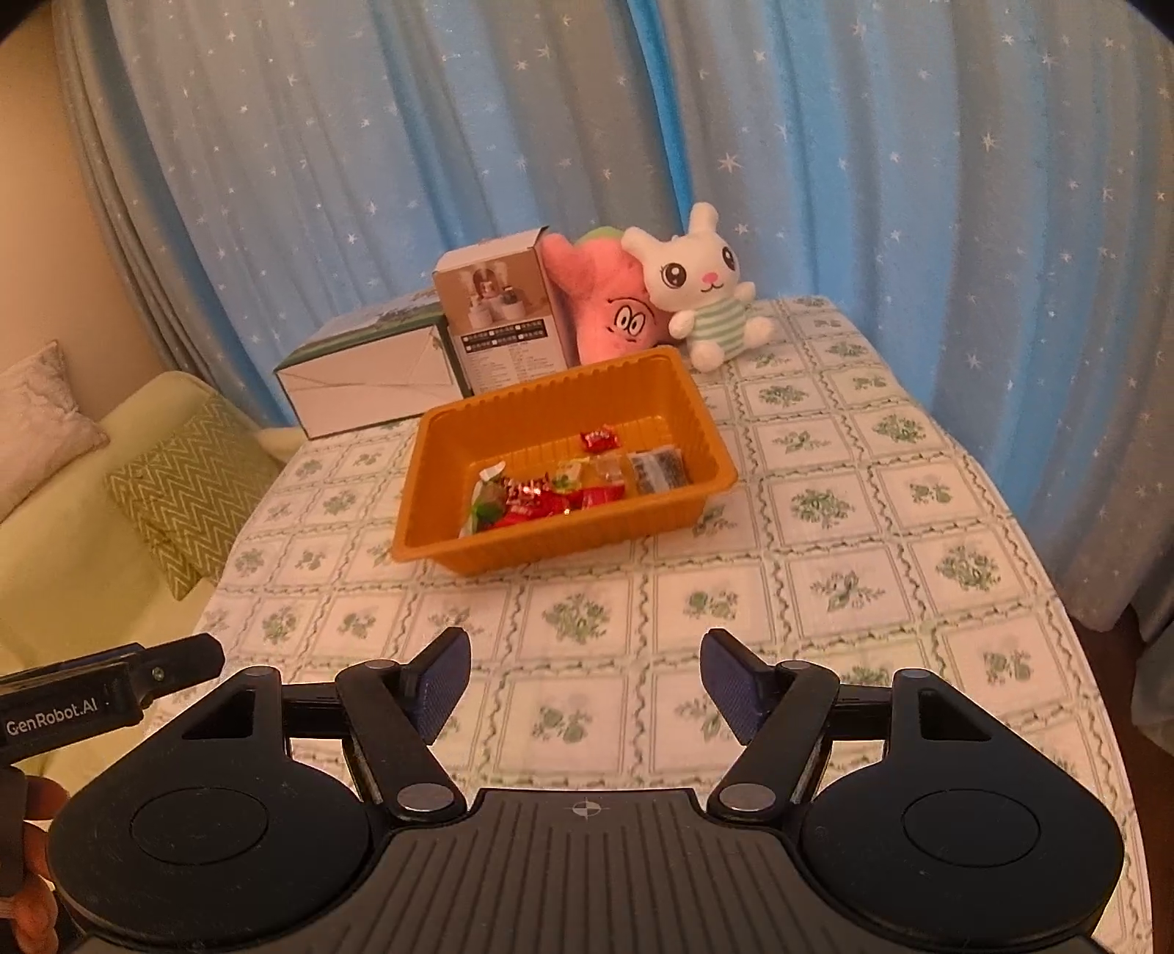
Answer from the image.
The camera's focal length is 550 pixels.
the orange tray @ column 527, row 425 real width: 27.4 centimetres.
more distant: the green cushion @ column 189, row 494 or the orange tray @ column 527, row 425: The green cushion.
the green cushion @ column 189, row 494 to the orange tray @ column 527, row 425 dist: 104.2 centimetres.
